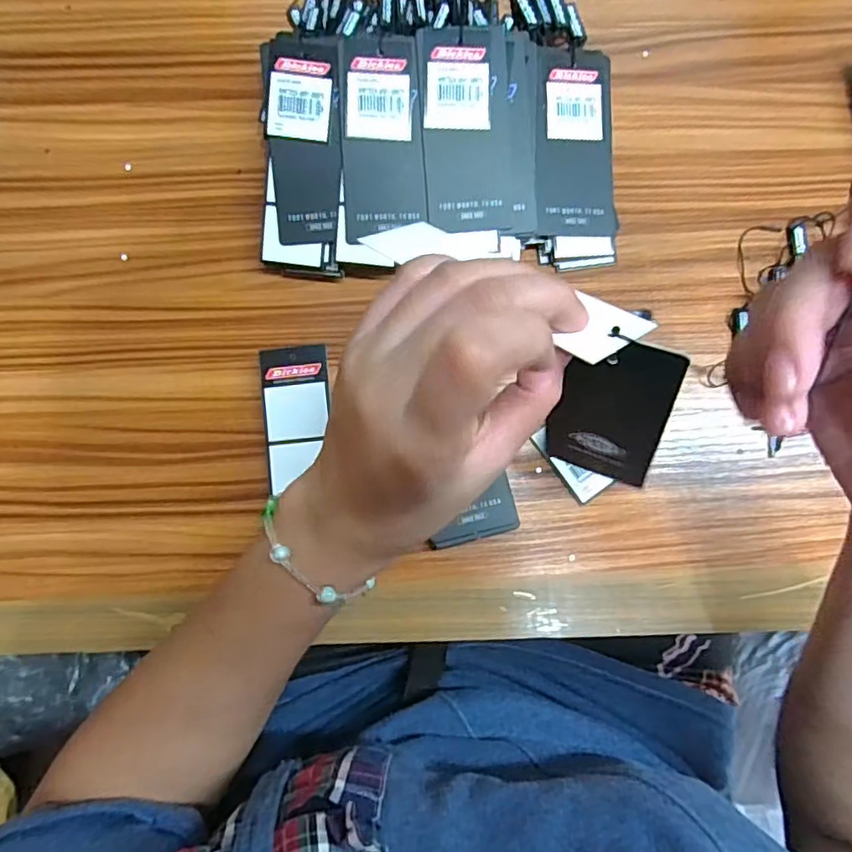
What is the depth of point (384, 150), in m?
0.324
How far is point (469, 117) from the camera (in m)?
0.325
